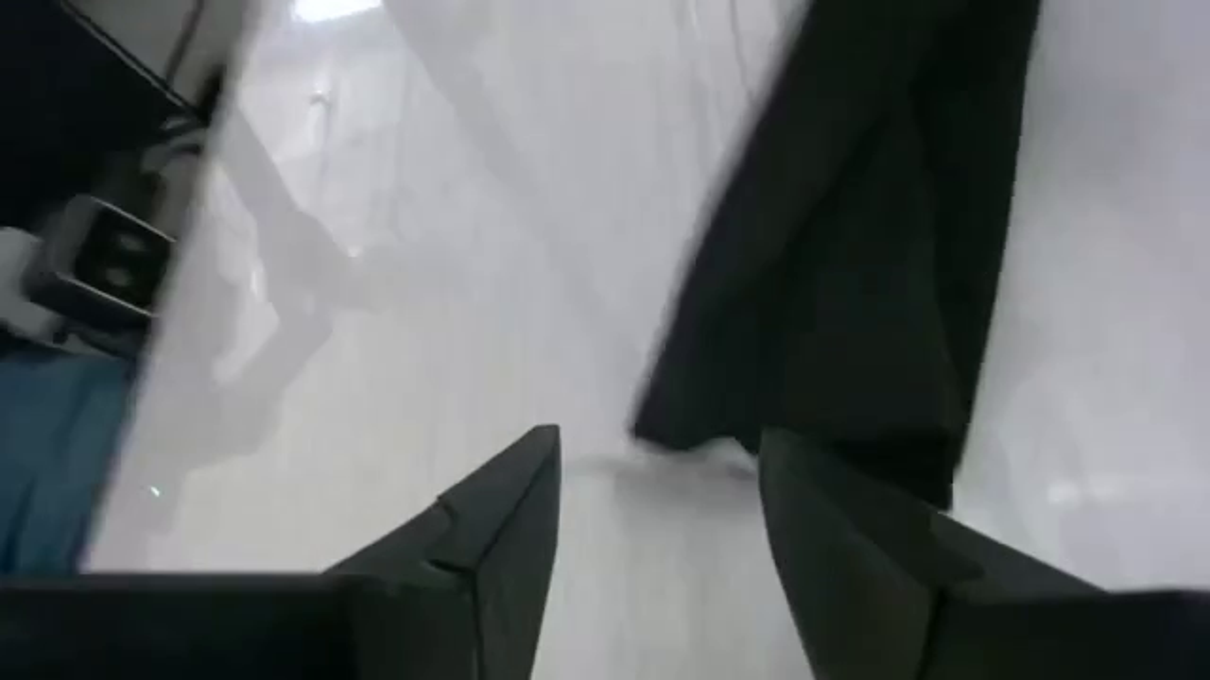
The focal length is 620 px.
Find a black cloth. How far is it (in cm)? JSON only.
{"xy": [825, 340], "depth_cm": 17.5}
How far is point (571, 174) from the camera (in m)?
0.232
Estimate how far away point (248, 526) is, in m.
0.211
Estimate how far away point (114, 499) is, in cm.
23.4
